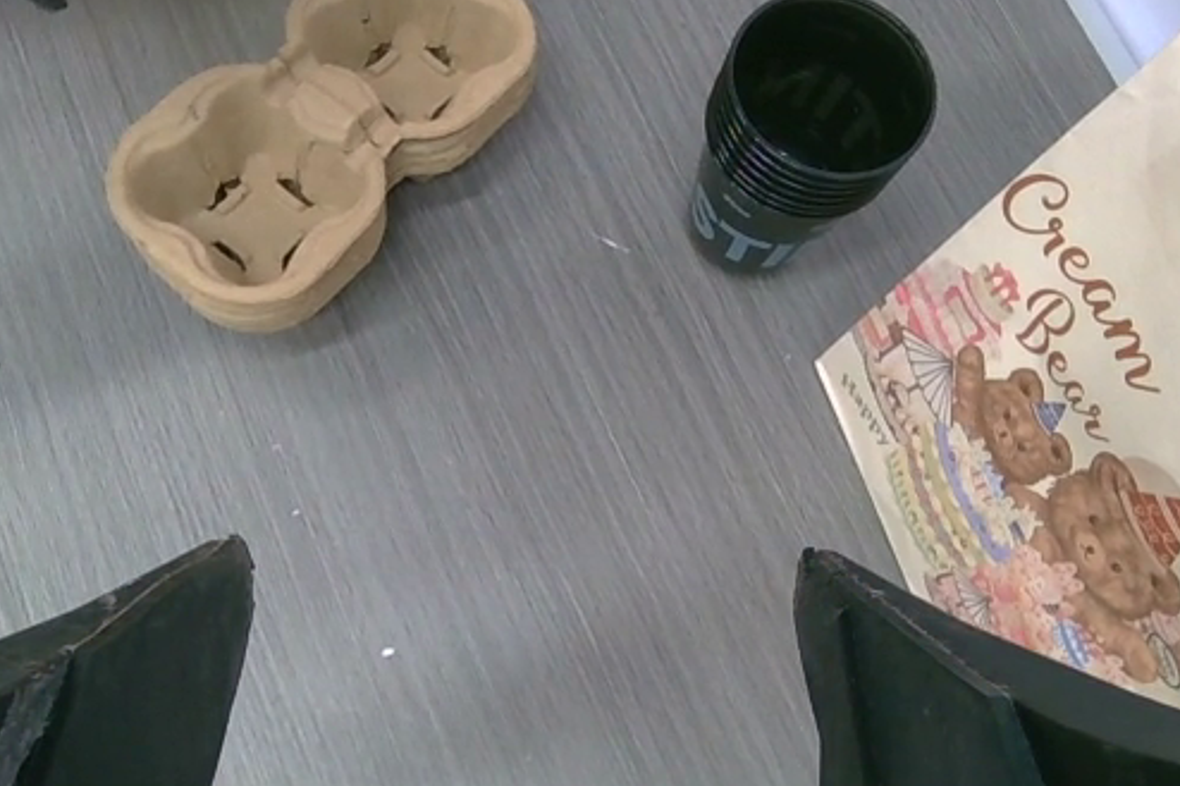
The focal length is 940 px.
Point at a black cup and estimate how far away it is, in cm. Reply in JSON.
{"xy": [822, 106], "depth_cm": 44.7}
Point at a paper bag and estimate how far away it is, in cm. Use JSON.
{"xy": [1066, 400], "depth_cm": 33.0}
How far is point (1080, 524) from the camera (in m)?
0.341
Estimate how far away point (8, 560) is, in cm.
43.8
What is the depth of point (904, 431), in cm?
42.9
